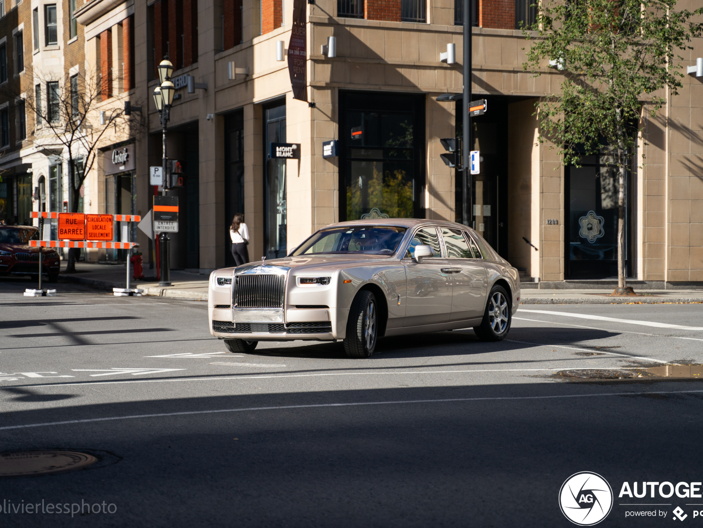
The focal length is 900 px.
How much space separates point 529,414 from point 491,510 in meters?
2.52

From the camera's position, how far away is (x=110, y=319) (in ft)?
49.4

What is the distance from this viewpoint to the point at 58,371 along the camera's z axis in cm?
901

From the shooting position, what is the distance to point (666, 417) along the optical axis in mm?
6635

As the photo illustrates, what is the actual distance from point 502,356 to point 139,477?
6.30 metres

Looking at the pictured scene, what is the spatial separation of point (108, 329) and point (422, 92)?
1341cm

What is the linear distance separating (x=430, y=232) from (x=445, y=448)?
605 centimetres

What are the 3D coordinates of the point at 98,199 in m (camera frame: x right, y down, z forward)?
(-10.80, -2.74, 38.64)

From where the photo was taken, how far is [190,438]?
19.1 feet

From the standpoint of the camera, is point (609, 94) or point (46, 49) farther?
point (46, 49)

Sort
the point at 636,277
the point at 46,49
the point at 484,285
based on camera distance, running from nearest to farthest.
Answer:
the point at 484,285, the point at 636,277, the point at 46,49

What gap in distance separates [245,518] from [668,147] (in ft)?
78.1

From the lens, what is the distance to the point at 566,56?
22.2m

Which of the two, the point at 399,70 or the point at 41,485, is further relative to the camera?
the point at 399,70

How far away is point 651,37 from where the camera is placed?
71.9 feet

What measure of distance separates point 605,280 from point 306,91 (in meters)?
9.99

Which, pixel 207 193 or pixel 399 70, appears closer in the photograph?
pixel 399 70

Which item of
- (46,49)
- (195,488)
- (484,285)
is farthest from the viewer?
(46,49)

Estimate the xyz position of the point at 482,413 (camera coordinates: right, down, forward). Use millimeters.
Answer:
(987, 1119, 6762)

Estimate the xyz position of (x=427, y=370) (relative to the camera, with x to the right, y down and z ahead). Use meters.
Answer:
(0.77, 1.08, 9.12)

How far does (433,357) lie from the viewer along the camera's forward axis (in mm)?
10216

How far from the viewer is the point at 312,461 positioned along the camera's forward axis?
5.22 metres

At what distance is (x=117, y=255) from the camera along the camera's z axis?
37030 millimetres
